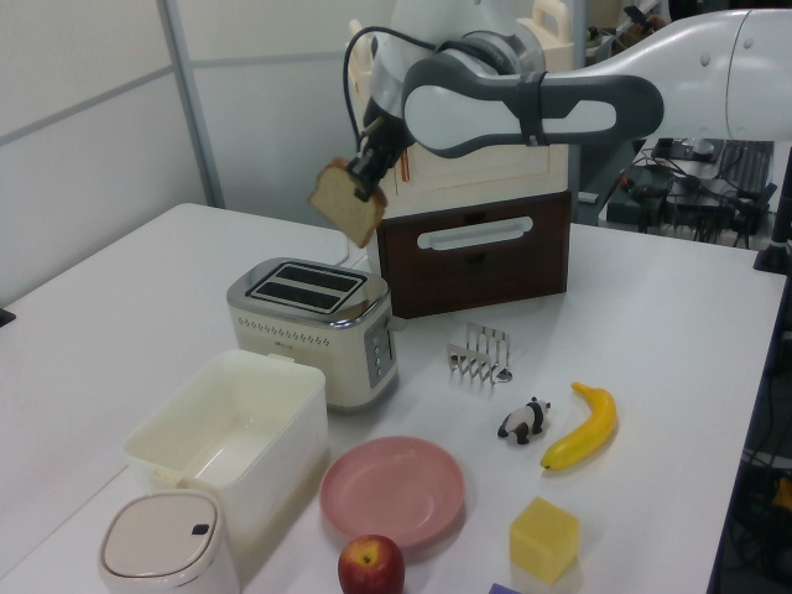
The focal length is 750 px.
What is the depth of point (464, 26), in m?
0.790
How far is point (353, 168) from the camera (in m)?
0.953
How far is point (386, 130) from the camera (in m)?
0.918
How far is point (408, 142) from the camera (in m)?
0.939
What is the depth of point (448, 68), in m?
0.725
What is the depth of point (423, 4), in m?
0.778
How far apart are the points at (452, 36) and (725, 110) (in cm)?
29.7
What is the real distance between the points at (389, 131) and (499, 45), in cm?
19.5
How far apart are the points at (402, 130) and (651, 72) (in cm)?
34.1
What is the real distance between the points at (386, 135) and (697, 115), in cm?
38.4
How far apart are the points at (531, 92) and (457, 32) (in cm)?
15.4
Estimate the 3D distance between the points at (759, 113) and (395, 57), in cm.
38.9
